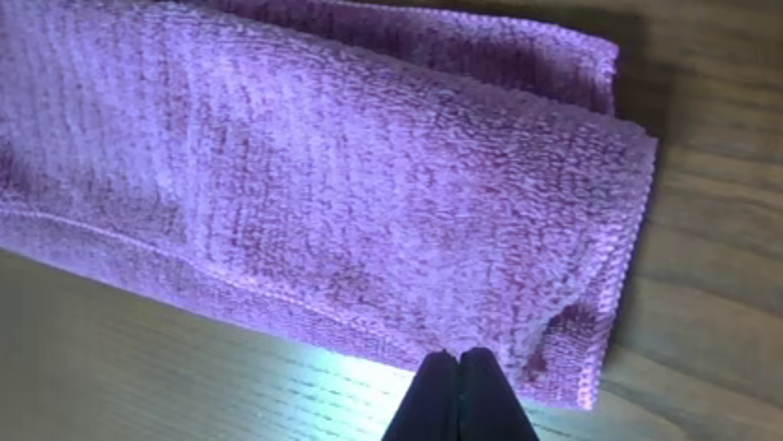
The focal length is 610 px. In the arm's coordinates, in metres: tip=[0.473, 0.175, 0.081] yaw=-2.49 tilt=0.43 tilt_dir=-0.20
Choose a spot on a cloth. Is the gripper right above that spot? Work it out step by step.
Cloth: pixel (232, 157)
Where the gripper would land: (522, 282)
Gap right in the picture ≈ -0.090 m
Gap up in the picture ≈ 0.029 m
Picture right, in the arm's axes = (cos(yaw), sin(yaw)) = (cos(-2.49), sin(-2.49)) = (-0.795, -0.606)
Picture up, in the arm's axes = (-sin(yaw), cos(yaw)) = (0.606, -0.795)
Move = gap right × picture right + gap up × picture up = -0.090 × (-0.795, -0.606) + 0.029 × (0.606, -0.795) = (0.089, 0.031) m
Target = tip + move = (0.473, 0.175) + (0.089, 0.031) = (0.562, 0.206) m
Length of the move = √(0.089² + 0.031²) = 0.094 m
Lined up (within 0.02 m)? 0.094 ≥ 0.02, so no
